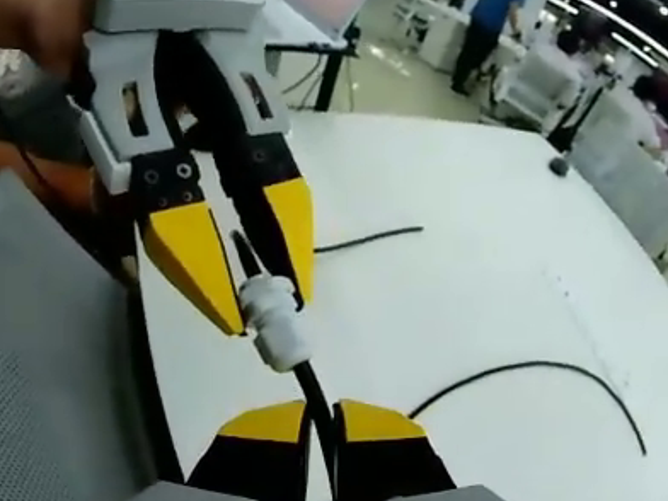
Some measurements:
Question: What's nearer the camera in this picture, the surface at (x=282, y=62) or the surface at (x=295, y=126)?
Answer: The surface at (x=295, y=126)

Question: distance from camera to the surface at (x=547, y=193)? Roughly is fine. Say it as you would aloud.
Answer: Seventy-seven centimetres

Question: Estimate the distance between the camera and the surface at (x=137, y=346). Roughly is fine. Say it as you would aloud.
Answer: Thirty-two centimetres

